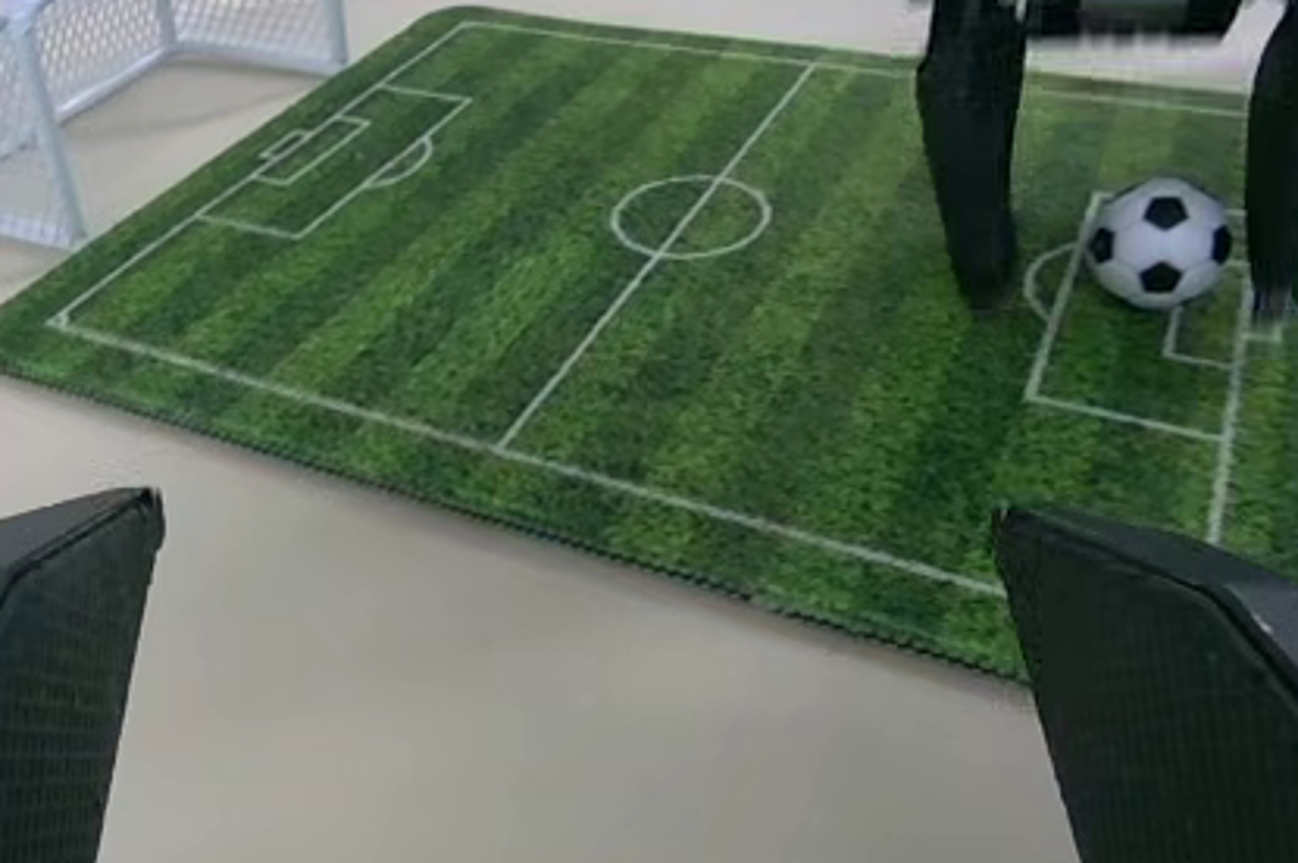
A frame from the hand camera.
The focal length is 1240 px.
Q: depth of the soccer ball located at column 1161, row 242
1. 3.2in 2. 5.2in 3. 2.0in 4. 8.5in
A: 4
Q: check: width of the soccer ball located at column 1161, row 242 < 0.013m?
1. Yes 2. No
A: 2
